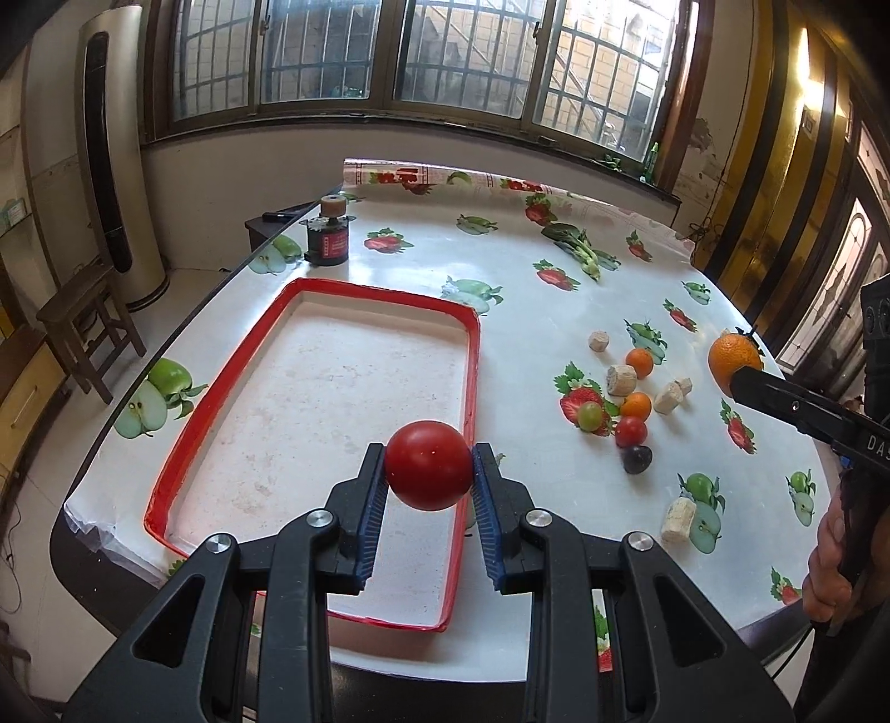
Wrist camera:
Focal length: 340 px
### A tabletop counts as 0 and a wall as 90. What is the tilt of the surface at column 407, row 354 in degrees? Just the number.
1

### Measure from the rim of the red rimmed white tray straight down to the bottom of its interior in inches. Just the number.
1

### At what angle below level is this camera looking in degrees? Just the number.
44

